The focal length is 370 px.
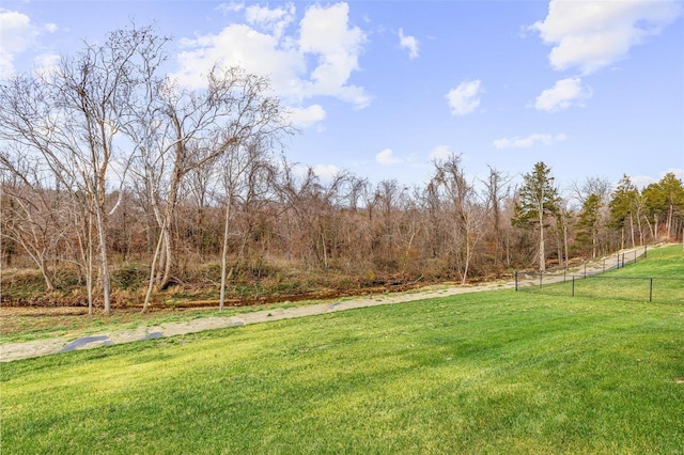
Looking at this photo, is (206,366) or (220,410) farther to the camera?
(206,366)

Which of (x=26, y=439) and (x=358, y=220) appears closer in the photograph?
(x=26, y=439)

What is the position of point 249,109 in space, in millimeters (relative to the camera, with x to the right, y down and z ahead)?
(-3860, -4931, 15305)

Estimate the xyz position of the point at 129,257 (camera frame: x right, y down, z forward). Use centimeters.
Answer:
(-1482, 213, 2561)

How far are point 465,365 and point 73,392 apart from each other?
539 cm

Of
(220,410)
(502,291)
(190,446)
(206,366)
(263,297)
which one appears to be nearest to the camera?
(190,446)

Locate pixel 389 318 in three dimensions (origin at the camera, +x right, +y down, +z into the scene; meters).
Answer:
(1.31, 2.53, 10.13)

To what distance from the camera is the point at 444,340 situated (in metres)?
6.77

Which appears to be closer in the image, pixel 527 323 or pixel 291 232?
pixel 527 323

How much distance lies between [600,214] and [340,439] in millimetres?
50607

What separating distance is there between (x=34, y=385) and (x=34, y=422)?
2051mm

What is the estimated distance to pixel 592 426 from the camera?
126 inches

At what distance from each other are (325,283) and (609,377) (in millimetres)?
21455

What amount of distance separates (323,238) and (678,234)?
53370 mm

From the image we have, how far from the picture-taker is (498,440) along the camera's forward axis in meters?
3.12

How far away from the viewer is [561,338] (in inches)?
250

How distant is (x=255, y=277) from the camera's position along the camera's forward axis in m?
24.6

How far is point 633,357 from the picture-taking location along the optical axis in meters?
4.92

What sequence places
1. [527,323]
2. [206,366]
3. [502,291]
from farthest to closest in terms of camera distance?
[502,291] > [527,323] > [206,366]

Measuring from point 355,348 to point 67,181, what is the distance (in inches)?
669

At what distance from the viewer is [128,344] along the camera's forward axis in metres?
8.34

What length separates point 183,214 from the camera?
931 inches

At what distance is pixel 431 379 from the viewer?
15.4 feet
